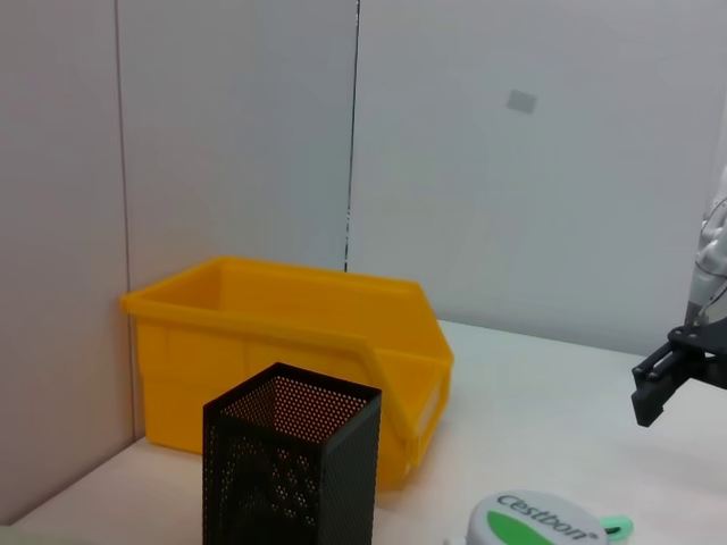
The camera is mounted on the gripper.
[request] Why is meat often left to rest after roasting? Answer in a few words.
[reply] To help it keep its juices
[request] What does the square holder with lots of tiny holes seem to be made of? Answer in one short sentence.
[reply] It seems to be made of metal mesh.
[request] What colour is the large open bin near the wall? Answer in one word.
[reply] Yellow
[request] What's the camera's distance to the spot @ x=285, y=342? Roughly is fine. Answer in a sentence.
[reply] Looking through the camera, the spot @ x=285, y=342 is about 0.46 meters away.
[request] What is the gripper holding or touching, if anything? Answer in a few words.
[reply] Nothing that can be seen
